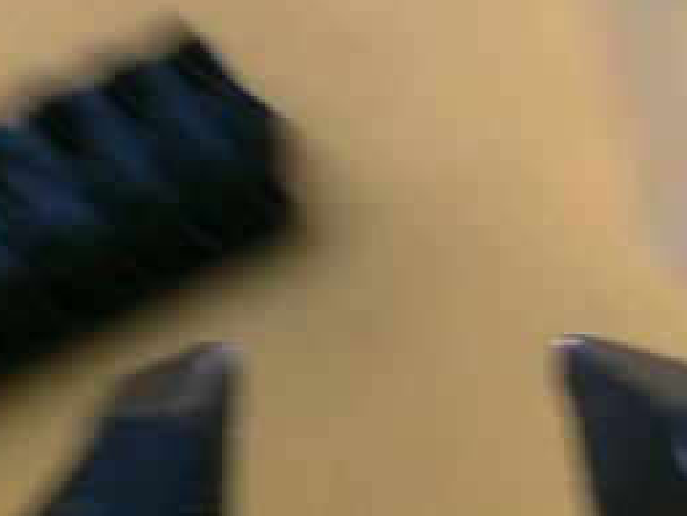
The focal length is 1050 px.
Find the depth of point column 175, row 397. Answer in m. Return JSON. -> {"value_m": 0.081}
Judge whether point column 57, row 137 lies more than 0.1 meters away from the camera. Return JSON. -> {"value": true}
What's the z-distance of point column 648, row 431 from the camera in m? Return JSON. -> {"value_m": 0.078}
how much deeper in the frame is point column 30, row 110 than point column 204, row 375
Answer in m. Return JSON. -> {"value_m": 0.108}
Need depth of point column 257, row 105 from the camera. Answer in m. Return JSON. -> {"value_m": 0.201}
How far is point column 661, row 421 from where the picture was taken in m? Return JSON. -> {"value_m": 0.075}
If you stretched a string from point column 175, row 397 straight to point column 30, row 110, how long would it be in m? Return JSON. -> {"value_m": 0.129}
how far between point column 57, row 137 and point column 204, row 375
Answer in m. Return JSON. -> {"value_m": 0.118}
